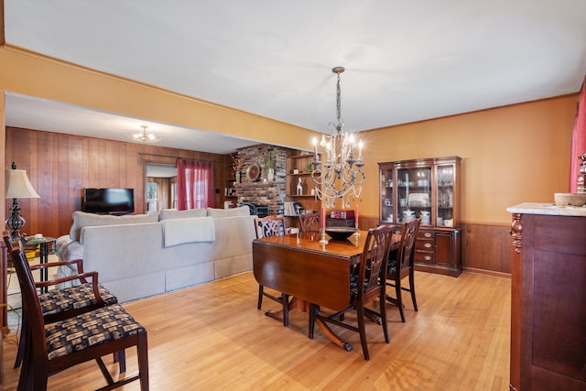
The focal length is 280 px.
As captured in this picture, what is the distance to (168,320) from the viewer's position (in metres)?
2.54

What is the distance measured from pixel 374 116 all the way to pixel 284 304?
3.04 m

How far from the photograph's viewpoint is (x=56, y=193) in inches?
214

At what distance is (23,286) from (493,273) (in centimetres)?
476

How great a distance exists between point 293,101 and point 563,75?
2800 millimetres

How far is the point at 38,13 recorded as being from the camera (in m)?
1.82

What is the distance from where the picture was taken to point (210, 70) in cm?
265

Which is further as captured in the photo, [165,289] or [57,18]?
[165,289]

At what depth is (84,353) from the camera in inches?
51.9

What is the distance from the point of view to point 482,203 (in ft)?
12.8

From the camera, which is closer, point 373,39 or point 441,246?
point 373,39

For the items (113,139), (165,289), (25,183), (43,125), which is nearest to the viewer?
(25,183)

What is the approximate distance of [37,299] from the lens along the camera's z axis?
1265 mm

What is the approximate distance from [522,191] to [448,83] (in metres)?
1.86

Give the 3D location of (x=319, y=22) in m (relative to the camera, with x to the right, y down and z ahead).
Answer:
(0.18, -1.20, 1.92)

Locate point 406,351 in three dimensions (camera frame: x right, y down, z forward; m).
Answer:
(0.83, 1.14, 2.03)

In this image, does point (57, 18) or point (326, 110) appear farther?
point (326, 110)

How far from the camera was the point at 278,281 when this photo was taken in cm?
243

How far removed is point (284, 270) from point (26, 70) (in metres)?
2.74

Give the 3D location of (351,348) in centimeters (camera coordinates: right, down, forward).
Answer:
(43, 113, 204)

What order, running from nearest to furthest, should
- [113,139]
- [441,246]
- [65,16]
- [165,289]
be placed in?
[65,16]
[165,289]
[441,246]
[113,139]

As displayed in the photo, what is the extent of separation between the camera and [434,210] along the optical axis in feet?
13.0

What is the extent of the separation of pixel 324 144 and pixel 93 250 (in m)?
2.50
